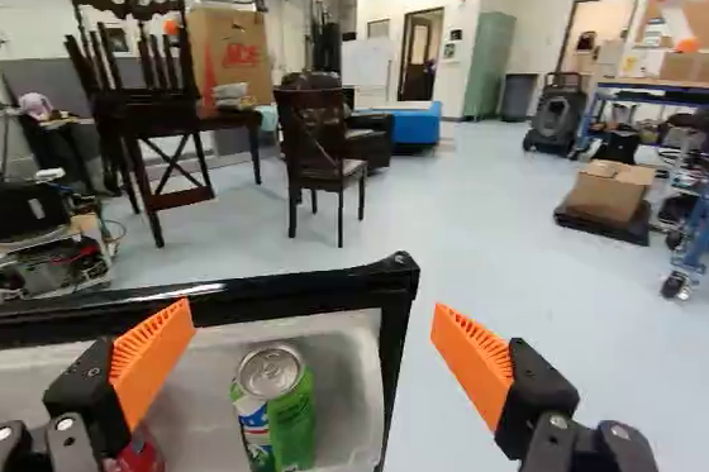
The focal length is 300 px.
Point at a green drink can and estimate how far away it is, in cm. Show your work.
Pixel: (271, 386)
Edge pixels: (263, 346), (289, 471)
Apparent size = √((289 - 263)² + (471 - 346)²) = 128 px
Actual size ≈ 10.4 cm
Depth = focal length × actual size / apparent size = 300 × 10.4 / 128 = 24.4 cm
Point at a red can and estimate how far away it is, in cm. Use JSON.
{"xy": [136, 471], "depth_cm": 23.9}
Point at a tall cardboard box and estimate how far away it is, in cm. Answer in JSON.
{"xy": [229, 41], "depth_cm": 211.6}
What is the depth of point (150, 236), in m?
2.114
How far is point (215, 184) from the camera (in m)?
3.117
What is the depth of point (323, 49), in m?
3.694
